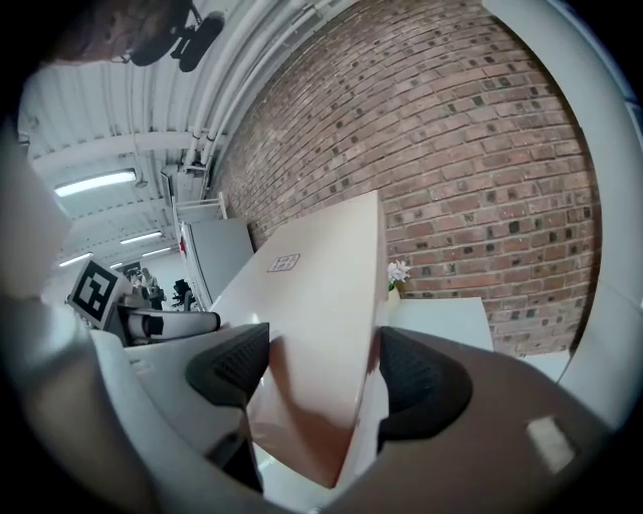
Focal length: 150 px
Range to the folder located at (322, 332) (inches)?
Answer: About 3.2 inches.
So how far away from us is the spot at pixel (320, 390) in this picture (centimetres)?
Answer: Roughly 5.9 centimetres from the viewpoint.
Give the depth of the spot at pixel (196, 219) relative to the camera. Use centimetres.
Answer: The depth is 165.3 centimetres.
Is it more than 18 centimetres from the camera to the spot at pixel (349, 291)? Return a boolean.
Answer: False
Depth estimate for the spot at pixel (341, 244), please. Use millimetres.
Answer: It's about 122 millimetres away.
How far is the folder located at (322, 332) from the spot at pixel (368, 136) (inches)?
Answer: Around 29.6 inches.
